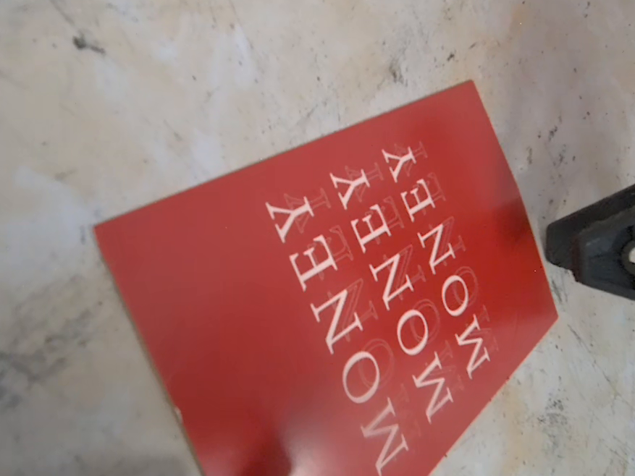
What's the camera depth reading for the point at (x=103, y=32)? 4.1 in
What's the camera depth reading for the point at (x=436, y=102)? 6.5 in
What's the camera depth reading for the point at (x=203, y=283)? 4.2 in
What's the camera depth reading for the point at (x=211, y=106)? 4.5 in
What's the camera depth reading for the point at (x=529, y=450)? 6.5 in
What's the camera depth reading for the point at (x=623, y=87)? 10.4 in
Find the distance between the point at (x=103, y=32) and the point at (x=203, y=283). 2.1 in
